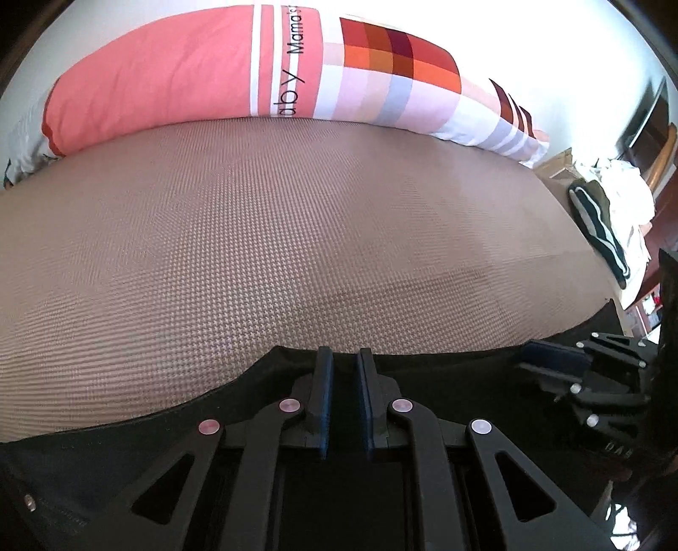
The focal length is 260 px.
> Give the depth of the brown textured bed at 296,237 relative to the camera. A rough figure will do.
approximately 17 centimetres
> How far off is the spot at pixel 363,372 from whoever took this picture? A rough figure will do.
approximately 10 centimetres
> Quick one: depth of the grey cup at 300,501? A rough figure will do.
I'd need a view that shows the grey cup, and this one doesn't.
